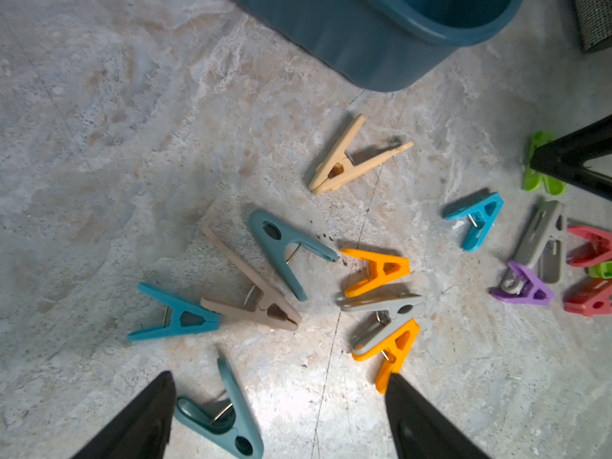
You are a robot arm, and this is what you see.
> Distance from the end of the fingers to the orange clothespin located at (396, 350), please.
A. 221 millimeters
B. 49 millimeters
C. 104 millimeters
C
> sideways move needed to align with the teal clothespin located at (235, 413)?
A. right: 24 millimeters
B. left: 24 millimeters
B
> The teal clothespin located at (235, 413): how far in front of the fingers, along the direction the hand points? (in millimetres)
21 millimeters
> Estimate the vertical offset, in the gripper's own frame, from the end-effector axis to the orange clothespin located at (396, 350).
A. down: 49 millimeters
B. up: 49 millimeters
A
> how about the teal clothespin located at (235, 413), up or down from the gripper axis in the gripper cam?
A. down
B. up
A
